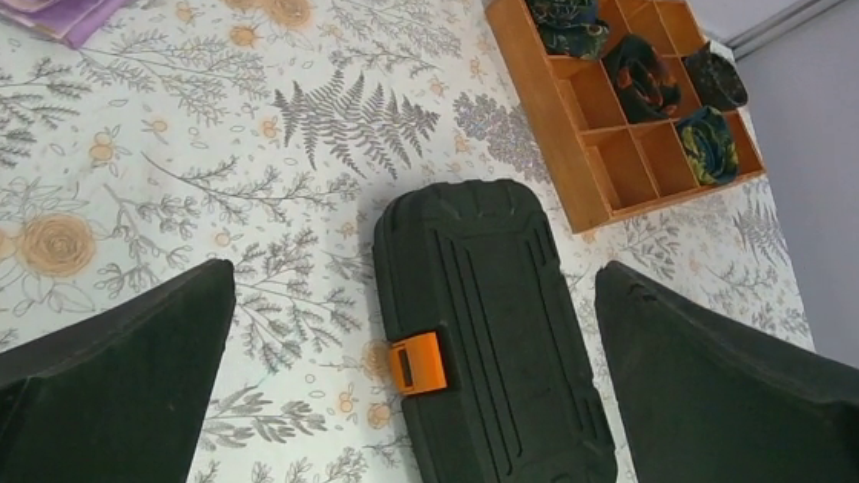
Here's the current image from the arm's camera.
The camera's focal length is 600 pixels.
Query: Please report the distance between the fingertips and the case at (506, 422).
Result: About 27.8 cm.
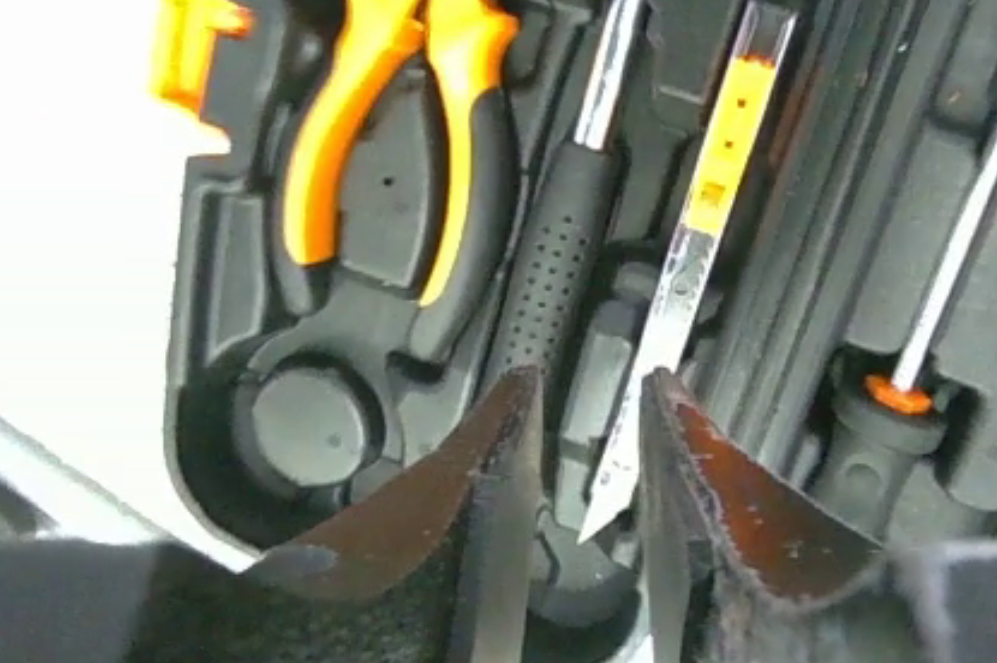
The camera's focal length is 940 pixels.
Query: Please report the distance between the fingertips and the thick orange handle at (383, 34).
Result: About 11.4 cm.
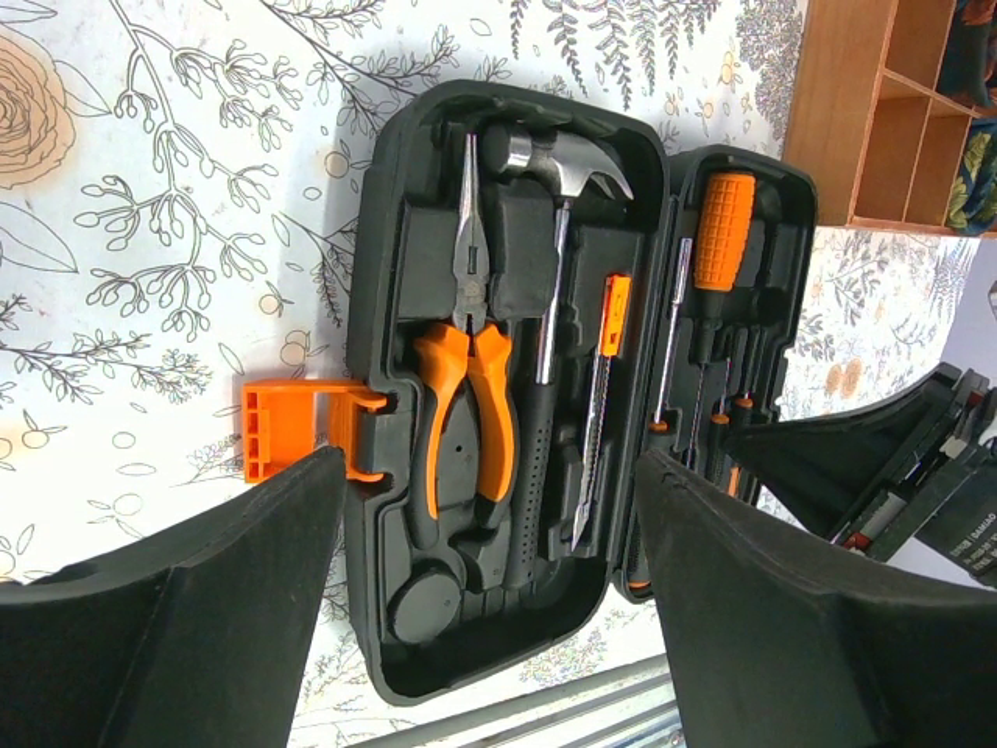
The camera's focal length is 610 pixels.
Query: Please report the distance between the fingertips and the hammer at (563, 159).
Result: About 14.6 cm.
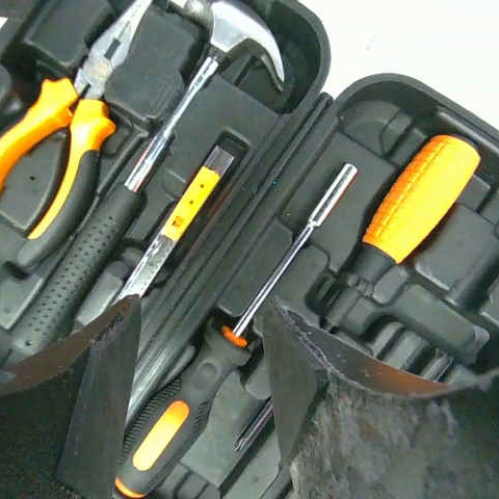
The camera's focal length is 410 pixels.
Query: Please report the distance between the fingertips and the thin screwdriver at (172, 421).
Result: About 7.9 cm.
